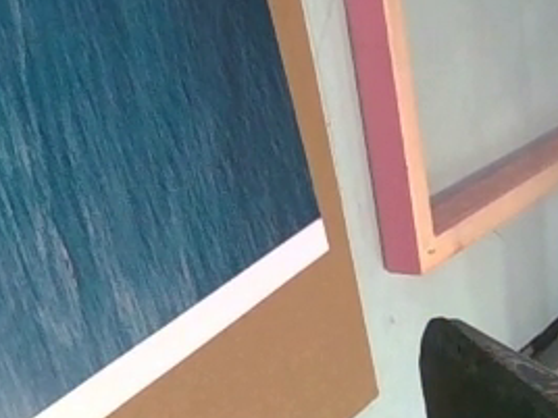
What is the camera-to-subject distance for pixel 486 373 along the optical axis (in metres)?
0.122

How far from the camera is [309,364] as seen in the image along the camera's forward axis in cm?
40.2

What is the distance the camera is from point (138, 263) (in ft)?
1.061

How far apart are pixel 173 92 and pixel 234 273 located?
0.078 meters

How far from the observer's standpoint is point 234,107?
0.362 meters

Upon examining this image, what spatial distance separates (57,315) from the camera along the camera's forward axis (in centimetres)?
29.5

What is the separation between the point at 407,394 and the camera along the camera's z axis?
473 millimetres

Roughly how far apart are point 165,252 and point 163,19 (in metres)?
0.086

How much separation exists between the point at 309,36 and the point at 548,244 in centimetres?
27.6

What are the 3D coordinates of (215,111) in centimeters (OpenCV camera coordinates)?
(-2.6, -3.8, 35.3)

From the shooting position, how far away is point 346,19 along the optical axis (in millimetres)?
424

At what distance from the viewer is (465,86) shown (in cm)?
51.0

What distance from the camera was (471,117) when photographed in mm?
516

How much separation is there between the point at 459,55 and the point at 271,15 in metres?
0.161

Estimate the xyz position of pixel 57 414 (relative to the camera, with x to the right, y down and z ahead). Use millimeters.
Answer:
(-76, 70, 295)

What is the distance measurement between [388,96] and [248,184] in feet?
0.315

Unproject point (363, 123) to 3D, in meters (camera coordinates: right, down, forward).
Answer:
(0.038, -0.041, 0.436)
